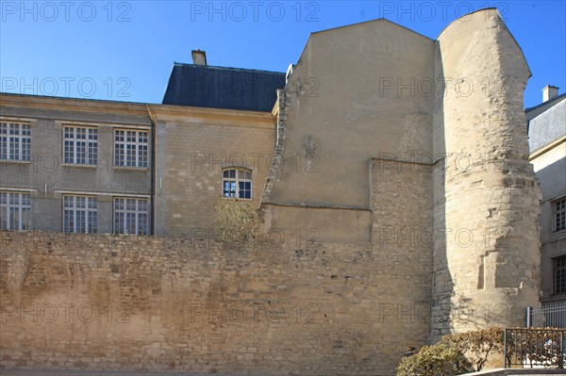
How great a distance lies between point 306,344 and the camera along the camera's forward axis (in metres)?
16.2

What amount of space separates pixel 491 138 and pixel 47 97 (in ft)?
46.7

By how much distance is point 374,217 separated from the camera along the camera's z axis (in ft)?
57.5

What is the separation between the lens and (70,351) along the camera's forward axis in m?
15.1

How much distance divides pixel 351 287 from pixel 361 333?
1.34 metres

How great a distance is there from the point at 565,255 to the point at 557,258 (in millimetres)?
467

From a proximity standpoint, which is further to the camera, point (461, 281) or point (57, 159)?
point (57, 159)

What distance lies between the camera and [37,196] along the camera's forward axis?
62.3ft

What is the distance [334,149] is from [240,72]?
6092 millimetres

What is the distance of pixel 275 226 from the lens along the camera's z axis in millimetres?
16922

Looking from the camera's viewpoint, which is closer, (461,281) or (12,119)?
(461,281)

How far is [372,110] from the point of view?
18406 millimetres

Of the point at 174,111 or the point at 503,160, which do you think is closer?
the point at 503,160

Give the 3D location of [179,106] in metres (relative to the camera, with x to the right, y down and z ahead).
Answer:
(-3.53, -2.77, 19.34)

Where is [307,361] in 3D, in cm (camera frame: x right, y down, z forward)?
(69, 495, 1612)

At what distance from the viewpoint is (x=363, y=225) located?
1741cm

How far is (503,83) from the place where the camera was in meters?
16.0

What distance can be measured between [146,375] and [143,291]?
223 centimetres

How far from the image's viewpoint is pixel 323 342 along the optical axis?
16.3 m

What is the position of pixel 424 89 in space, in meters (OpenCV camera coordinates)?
(4.70, -3.27, 18.84)

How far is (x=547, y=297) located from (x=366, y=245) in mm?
8021
